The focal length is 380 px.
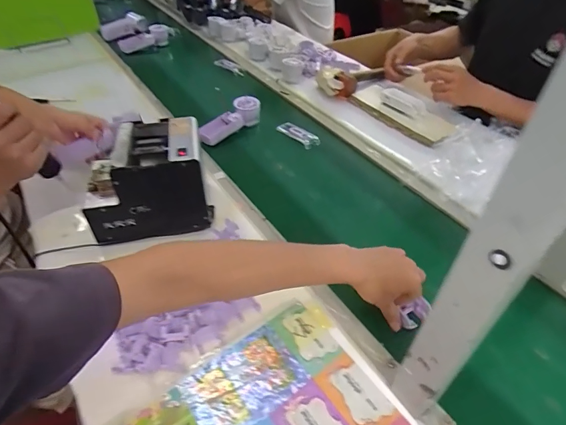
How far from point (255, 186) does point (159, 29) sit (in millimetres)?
933

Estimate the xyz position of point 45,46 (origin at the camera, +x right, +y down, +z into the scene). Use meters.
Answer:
(-0.817, -0.569, 1.294)

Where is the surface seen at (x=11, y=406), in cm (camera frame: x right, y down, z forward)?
(-19.5, 13.9, 27.1)

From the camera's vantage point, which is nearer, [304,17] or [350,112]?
[350,112]

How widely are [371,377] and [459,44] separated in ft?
3.45

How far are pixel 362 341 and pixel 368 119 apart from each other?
593 mm

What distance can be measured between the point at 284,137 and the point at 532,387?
25.94 inches

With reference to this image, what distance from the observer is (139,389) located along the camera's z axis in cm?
44.6

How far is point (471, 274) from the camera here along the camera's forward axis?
280 millimetres

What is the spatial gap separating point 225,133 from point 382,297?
0.55m

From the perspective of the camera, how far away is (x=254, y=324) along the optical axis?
1.639 feet

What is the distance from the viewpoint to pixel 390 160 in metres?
0.79

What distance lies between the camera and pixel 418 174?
2.490 ft

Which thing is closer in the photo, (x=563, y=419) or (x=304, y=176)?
(x=563, y=419)

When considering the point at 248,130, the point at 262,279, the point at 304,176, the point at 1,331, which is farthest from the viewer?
the point at 248,130

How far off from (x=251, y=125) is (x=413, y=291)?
589 mm

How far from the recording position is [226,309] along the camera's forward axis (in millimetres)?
503

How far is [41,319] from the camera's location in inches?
9.94

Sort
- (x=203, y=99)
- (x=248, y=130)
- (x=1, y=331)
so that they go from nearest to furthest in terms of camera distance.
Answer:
(x=1, y=331) → (x=248, y=130) → (x=203, y=99)

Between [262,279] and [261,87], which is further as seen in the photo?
[261,87]

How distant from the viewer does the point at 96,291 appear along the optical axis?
0.29 metres

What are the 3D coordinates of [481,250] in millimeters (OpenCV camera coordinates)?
(140, 27, 266)

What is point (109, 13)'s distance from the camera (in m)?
1.90
